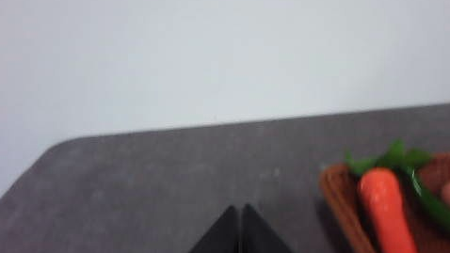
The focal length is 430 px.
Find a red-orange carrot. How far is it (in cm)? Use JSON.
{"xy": [378, 184], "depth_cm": 40.0}
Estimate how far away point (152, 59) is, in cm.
71.9
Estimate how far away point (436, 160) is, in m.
0.45
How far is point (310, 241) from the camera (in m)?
0.44
